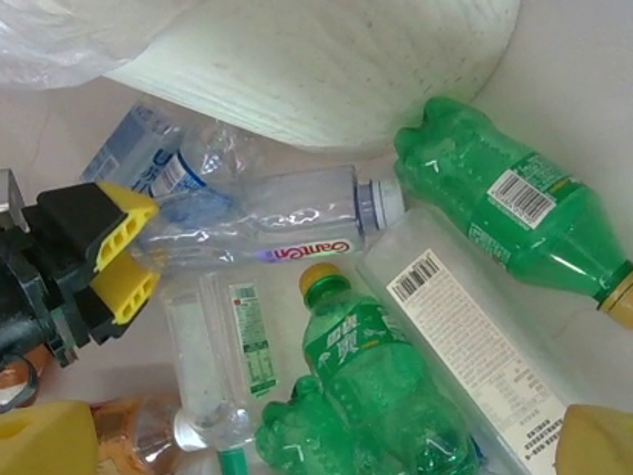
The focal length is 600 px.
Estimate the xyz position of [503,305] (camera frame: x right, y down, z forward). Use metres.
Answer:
(0.096, 0.035, 0.311)

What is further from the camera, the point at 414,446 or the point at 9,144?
the point at 9,144

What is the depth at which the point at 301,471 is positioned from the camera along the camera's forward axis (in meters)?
0.350

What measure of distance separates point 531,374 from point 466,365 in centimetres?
3.1

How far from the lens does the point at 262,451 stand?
373mm

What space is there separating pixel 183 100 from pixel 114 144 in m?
0.203

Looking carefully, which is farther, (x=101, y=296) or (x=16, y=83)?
(x=101, y=296)

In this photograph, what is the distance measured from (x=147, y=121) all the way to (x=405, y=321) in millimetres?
256

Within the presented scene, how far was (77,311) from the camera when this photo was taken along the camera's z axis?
0.361m

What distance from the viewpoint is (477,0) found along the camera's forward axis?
12.19 inches

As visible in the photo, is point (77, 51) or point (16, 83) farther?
point (16, 83)

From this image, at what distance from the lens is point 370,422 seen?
0.299 meters

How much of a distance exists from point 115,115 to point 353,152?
0.272m

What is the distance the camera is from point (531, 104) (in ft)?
1.202

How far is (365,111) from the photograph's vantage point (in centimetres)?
33.4

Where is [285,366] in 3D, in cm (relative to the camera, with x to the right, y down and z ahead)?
(-2.2, 9.1, 42.7)

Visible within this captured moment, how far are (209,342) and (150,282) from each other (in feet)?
0.217

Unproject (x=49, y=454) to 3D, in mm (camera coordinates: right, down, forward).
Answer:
(-36, 29, 81)

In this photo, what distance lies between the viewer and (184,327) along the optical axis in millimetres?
399

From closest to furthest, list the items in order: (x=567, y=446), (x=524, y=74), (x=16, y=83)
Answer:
(x=567, y=446), (x=16, y=83), (x=524, y=74)

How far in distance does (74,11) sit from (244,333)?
26.4 cm

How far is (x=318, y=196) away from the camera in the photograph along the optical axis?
401mm

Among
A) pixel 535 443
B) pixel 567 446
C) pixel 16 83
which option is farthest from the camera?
pixel 535 443
